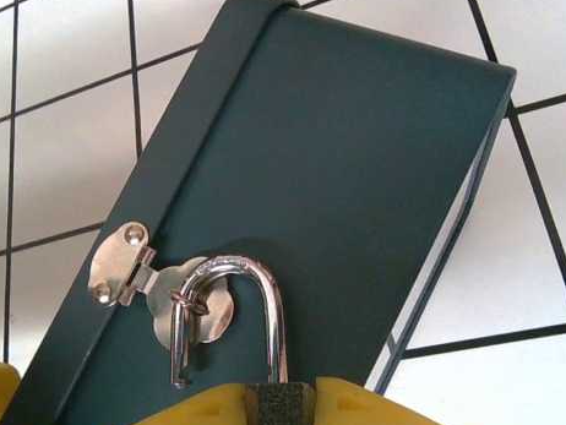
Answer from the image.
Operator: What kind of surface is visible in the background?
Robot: White tiles with dark grout lines
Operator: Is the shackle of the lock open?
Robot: Yes, the shackle is open.
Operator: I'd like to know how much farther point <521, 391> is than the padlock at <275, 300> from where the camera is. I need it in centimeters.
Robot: 9.6 centimeters
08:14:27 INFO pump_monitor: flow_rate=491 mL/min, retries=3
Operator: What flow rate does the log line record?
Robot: The log line records a flow rate of 491 mL/min.
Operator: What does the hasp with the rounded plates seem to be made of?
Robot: It seems to be made of shiny, silvery metal.
